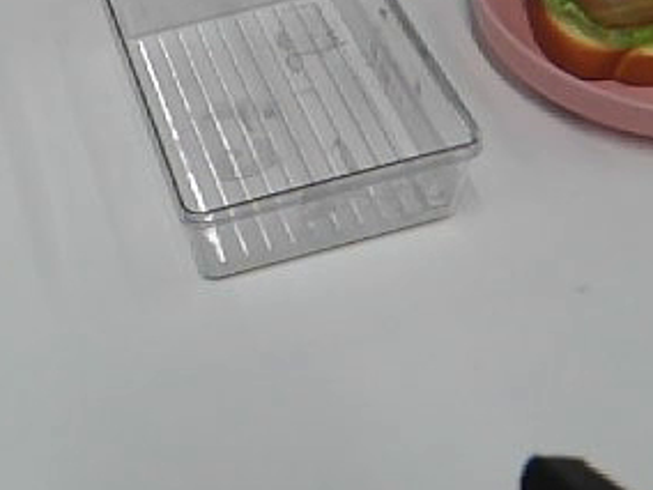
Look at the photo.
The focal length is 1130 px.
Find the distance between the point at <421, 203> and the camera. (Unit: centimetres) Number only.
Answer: 51
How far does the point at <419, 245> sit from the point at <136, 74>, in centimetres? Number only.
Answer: 15
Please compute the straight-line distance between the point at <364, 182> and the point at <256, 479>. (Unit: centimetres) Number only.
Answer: 13
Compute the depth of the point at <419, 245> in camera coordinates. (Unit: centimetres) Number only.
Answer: 52
